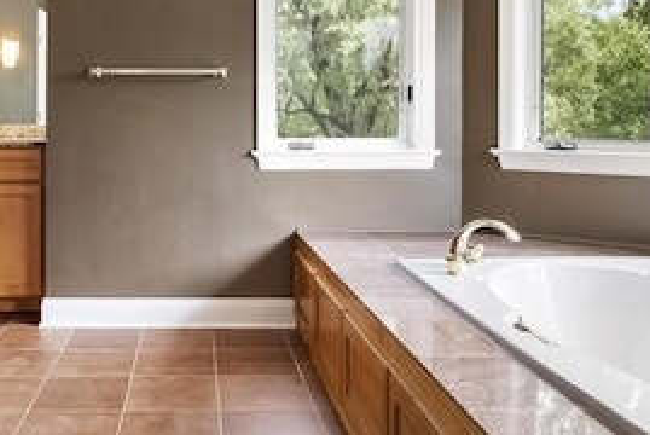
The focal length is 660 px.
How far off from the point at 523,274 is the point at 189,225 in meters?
1.49

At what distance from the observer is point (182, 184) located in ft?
10.3

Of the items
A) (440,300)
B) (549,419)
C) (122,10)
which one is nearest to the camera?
(549,419)

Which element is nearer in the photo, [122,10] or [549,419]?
[549,419]

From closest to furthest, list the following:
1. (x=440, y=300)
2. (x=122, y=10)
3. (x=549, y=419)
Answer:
(x=549, y=419)
(x=440, y=300)
(x=122, y=10)

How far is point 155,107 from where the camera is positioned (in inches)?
121

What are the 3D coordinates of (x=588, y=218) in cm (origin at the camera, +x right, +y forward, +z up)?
(107, 310, 2)

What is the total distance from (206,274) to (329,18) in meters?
1.41

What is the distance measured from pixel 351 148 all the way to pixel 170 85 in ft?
3.10

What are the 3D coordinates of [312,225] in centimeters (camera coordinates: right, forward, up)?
(-9, 330, -3)

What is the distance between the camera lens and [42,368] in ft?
8.53

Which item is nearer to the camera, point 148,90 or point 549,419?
point 549,419

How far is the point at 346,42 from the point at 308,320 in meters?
1.38

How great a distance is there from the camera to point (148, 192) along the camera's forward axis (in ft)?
10.2

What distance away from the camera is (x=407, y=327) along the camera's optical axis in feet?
5.86

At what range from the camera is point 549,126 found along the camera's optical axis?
10.6 feet

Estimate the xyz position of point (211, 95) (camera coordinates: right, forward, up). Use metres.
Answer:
(-0.56, 3.12, 0.59)

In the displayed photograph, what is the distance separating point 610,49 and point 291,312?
1.82m

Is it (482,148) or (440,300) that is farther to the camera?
(482,148)

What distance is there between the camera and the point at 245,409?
2.37 m

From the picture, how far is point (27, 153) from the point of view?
3081 millimetres

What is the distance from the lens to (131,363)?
8.90 ft

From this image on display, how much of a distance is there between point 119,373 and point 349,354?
39.3 inches
